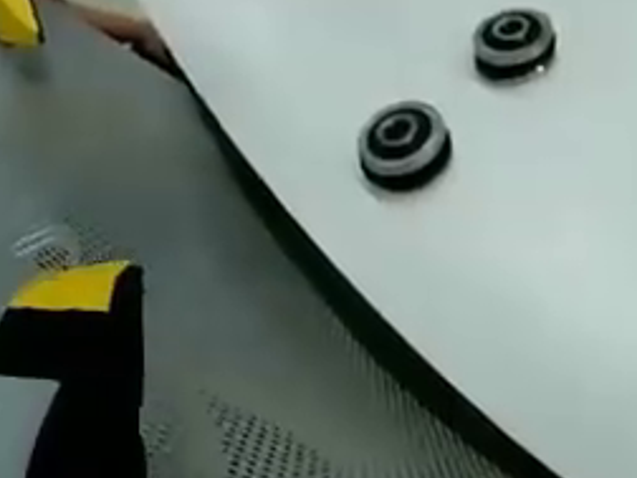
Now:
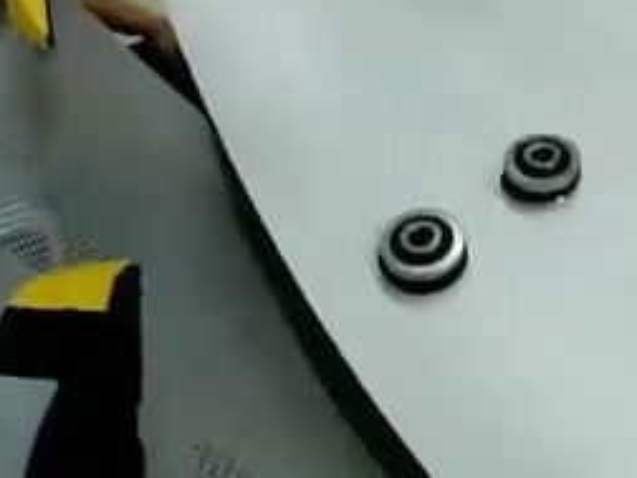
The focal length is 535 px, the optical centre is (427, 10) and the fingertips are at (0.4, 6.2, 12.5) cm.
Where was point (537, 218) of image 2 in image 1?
[515, 93]
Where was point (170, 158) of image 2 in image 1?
[163, 142]
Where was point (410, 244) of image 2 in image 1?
[388, 138]
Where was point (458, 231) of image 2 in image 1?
[436, 118]
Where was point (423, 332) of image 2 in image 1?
[413, 231]
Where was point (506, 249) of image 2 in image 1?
[486, 130]
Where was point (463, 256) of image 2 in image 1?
[445, 142]
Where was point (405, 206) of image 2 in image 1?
[380, 104]
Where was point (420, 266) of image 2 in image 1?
[401, 159]
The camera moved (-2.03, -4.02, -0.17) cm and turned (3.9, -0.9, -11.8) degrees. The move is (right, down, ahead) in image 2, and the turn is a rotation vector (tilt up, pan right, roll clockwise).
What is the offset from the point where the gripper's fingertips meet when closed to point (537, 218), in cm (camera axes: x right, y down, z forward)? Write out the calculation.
Match in image 1: (515, 93)
Lens distortion: too large to triangulate
Depth ≈ 26.4 cm
Right of the camera ≈ 5.8 cm
Down from the camera ≈ 11.0 cm
From the fingertips = (right, down, depth) - fingertips = (5.8, 11.0, 26.4) - (0.4, 6.2, 12.5) = (5.4, 4.8, 13.9) cm
Would closing now pinch that exact spot? no
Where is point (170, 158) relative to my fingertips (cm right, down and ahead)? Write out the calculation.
Match in image 1: (163, 142)
Lens distortion: too large to triangulate
Depth ≈ 30.2 cm
Right of the camera ≈ -16.3 cm
Down from the camera ≈ 9.3 cm
From the fingertips = (right, down, depth) - fingertips = (-16.3, 9.3, 30.2) - (0.4, 6.2, 12.5) = (-16.7, 3.1, 17.7) cm
Would closing now pinch that exact spot? no
